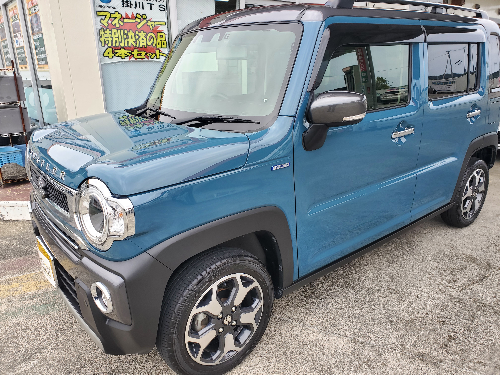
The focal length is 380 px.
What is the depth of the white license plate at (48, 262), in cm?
178.6
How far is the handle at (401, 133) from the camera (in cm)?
217.0
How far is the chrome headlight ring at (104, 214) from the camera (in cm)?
134.2
